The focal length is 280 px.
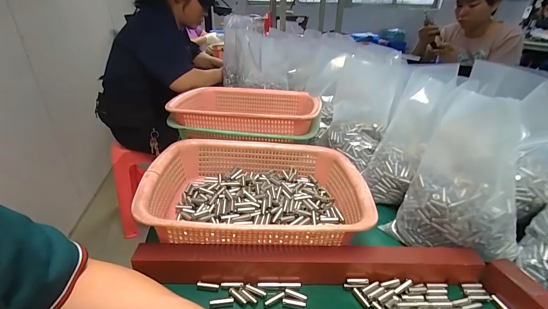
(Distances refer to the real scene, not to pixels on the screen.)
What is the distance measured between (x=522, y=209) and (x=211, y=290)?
42.8 cm

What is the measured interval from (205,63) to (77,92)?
0.56 m

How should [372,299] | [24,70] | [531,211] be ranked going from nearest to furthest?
1. [372,299]
2. [531,211]
3. [24,70]

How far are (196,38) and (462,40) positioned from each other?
1.58 meters

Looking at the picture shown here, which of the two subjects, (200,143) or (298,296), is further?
(200,143)

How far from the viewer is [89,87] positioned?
1.11 meters

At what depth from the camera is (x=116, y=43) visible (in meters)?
1.06

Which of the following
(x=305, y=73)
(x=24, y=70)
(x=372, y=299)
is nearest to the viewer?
(x=372, y=299)

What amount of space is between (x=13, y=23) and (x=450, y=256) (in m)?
1.44

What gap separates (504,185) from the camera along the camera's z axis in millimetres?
359

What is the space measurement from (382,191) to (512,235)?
17.1cm

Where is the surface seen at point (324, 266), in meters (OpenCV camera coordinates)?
(0.060, 0.133, 0.334)

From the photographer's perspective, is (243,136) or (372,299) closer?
(372,299)

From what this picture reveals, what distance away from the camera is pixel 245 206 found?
0.39 meters

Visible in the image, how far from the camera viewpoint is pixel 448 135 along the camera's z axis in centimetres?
37.0

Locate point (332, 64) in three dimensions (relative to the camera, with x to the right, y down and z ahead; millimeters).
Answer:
(138, -212, 664)

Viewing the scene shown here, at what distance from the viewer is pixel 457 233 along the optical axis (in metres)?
0.34

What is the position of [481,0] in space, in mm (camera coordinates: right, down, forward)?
(837, -623, 1137)

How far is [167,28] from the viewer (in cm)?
102.8

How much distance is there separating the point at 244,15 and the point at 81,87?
1.94 m

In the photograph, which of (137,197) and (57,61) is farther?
(57,61)

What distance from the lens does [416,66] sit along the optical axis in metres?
0.50

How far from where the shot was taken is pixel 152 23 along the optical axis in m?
1.04
